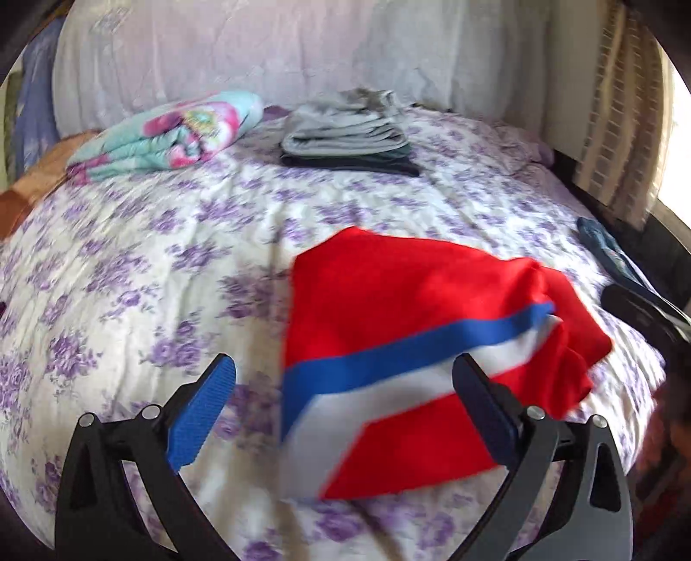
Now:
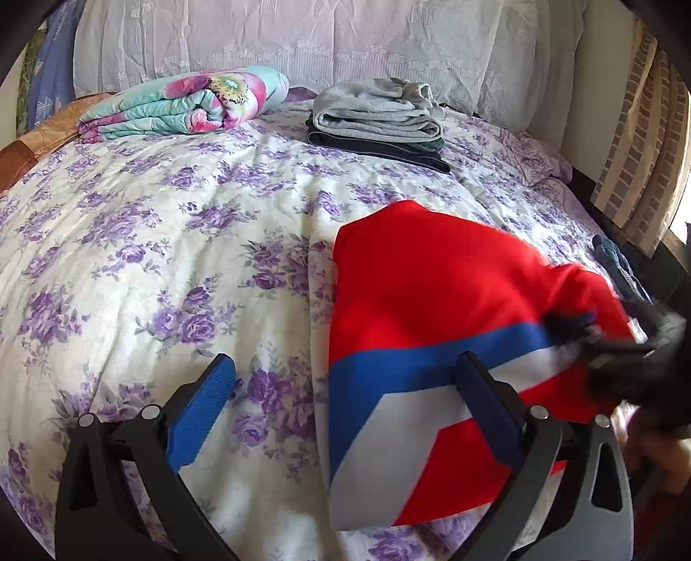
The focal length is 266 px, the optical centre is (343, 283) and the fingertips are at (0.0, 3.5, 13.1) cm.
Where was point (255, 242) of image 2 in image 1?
[228, 276]
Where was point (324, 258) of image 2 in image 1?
[286, 285]
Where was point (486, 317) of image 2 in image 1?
[424, 320]
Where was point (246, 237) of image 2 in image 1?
[221, 273]
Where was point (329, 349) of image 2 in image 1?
[285, 363]
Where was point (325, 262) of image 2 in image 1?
[287, 289]
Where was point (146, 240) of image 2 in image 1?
[140, 285]
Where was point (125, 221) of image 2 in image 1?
[121, 269]
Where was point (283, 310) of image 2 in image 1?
[251, 334]
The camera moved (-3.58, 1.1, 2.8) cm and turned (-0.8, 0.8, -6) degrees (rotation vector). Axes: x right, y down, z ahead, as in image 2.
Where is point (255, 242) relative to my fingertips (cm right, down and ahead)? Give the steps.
Match in image 1: (228, 276)
Lens distortion: too large to triangulate
Estimated depth ≈ 18.4 cm
Right of the camera ≈ -6.4 cm
Down from the camera ≈ -3.0 cm
From the fingertips = (right, down, depth) - fingertips = (-6.4, -3.0, 18.4) - (0.0, 3.5, 13.1) = (-6.4, -6.5, 5.3) cm
Between the fingers? no
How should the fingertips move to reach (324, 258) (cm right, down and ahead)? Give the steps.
Match in image 1: (286, 285)
Lens distortion: small
Corrected for the turn = (286, 285) rotated by (0.8, -0.8, 6) degrees = (282, 275)
Disparity in x = 282 - 324 = -42 px
Pixels from centre = 282 - 343 = -61 px
Depth = (focal length × move right - pixels from centre × move ahead) / disparity = (266 × (-3.58) - (-61) × 2.8) / (-42) = (-952.28 - (-170.8)) / (-42) = -781.48 / (-42) = 18.6 cm
Right of the camera = (x - centre x) × depth / focal length = (324 - 343) × 18.6 / 266 = -1.3 cm
Down from the camera = (y - centre y) × depth / focal length = (258 - 283) × 18.6 / 266 = -1.7 cm
From the fingertips = (right, down, depth) - fingertips = (-1.3, -1.7, 18.6) - (0.0, 3.5, 13.1) = (-1.3, -5.2, 5.5) cm
Between the fingers? no
